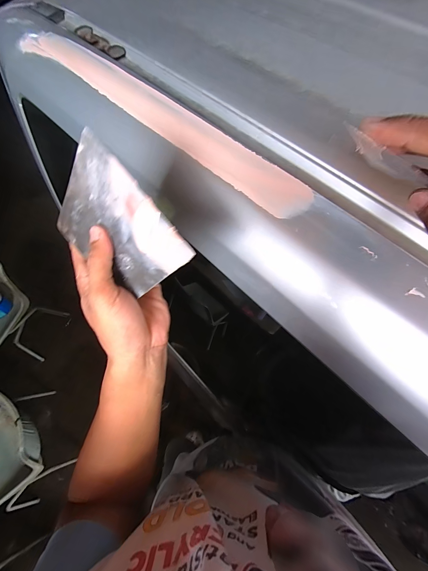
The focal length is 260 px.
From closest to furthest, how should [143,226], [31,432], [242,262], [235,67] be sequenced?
[143,226], [242,262], [235,67], [31,432]

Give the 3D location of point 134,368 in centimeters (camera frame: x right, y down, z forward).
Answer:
(-7.8, 8.2, 25.6)

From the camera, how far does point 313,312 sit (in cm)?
28.9

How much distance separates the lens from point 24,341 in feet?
6.190

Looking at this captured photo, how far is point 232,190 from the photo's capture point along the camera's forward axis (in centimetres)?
31.8

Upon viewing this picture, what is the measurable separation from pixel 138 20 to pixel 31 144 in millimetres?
415

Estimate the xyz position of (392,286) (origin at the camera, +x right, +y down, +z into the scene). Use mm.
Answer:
(174, 1, 254)

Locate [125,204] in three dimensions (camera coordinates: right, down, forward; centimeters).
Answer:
(-7.8, -7.1, 22.9)

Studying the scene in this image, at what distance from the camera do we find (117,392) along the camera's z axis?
0.864 feet

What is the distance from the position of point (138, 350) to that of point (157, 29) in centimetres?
60.9

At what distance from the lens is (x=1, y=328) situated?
70.50 inches

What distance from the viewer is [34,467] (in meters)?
1.387

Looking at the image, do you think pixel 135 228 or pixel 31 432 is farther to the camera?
pixel 31 432

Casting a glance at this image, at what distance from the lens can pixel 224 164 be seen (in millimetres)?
330

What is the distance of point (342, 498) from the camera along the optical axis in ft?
1.765

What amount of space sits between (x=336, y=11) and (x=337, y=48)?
149 mm

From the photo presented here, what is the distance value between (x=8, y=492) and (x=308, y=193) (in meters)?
1.952

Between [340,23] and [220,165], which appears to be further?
[340,23]

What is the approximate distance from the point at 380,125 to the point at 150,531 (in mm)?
373

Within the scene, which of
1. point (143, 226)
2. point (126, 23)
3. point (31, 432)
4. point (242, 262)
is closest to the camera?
point (143, 226)

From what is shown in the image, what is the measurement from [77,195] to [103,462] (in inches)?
11.51

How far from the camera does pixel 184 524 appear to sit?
237mm

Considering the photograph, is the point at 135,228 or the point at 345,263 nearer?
the point at 135,228
